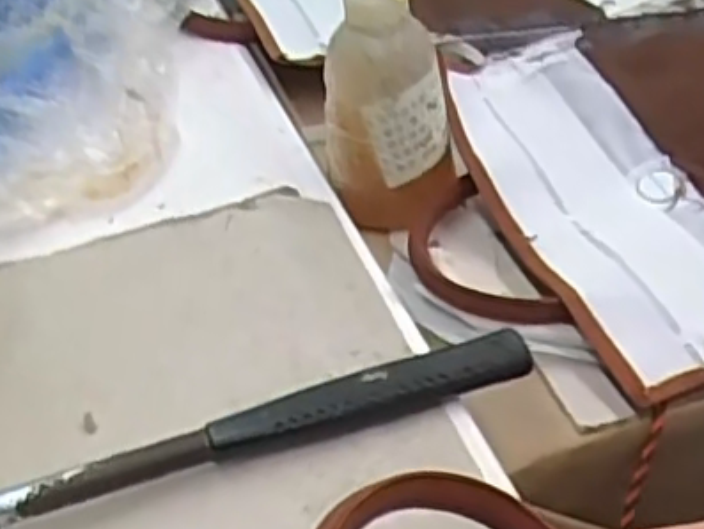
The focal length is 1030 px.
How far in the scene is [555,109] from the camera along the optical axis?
550 millimetres

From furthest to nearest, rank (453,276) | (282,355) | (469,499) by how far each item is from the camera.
(453,276)
(282,355)
(469,499)

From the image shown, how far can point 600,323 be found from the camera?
17.49 inches

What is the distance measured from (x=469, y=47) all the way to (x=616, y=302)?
0.238m

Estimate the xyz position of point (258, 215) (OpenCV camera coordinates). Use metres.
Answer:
(-0.047, -0.024, 0.518)

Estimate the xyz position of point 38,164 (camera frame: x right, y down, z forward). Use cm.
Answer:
(-16.4, -5.2, 54.9)

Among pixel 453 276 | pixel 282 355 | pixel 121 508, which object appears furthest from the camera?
pixel 453 276

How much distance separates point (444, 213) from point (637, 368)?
14.9cm

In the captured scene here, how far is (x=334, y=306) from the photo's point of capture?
46.2cm

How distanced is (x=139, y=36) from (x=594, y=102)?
10.84 inches

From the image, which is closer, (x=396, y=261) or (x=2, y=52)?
(x=396, y=261)

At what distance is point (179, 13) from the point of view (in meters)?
0.674

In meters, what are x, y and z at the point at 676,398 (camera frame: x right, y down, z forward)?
(0.135, 0.056, 0.418)

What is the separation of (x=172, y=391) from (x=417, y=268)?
13.5cm

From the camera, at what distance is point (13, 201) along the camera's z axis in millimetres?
528

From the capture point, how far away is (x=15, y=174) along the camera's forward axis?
53.5 centimetres

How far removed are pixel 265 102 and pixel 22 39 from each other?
137mm

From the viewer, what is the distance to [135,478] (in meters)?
0.384

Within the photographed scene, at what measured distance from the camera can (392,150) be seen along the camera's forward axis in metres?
0.506

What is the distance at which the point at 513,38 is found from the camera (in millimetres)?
631

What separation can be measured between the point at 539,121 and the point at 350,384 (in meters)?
0.215

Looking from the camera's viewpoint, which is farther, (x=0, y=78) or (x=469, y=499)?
(x=0, y=78)

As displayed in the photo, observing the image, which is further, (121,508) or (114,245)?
(114,245)
